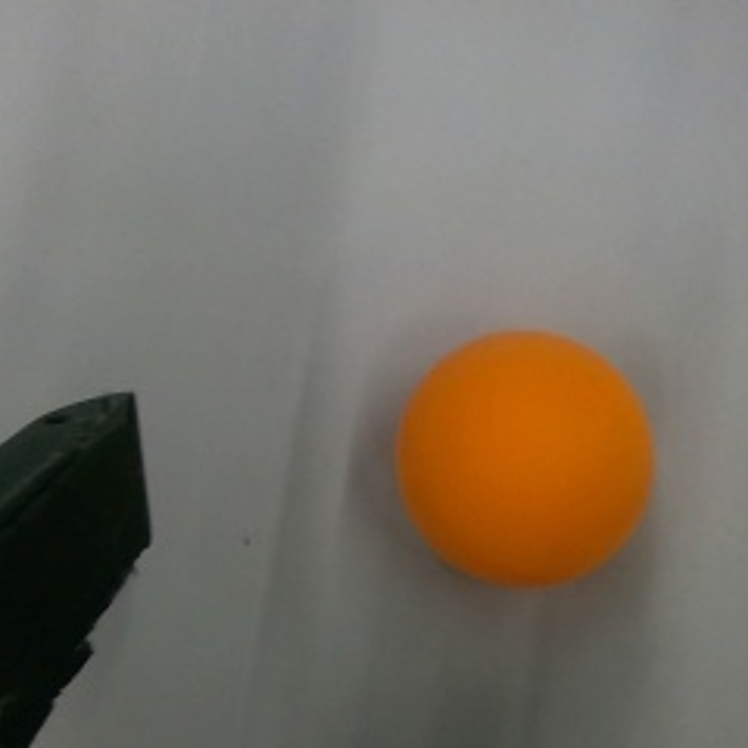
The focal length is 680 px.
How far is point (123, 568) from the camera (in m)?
0.083
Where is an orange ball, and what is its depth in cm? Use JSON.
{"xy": [528, 456], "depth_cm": 9.4}
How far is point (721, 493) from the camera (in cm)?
12.9
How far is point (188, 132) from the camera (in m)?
0.142
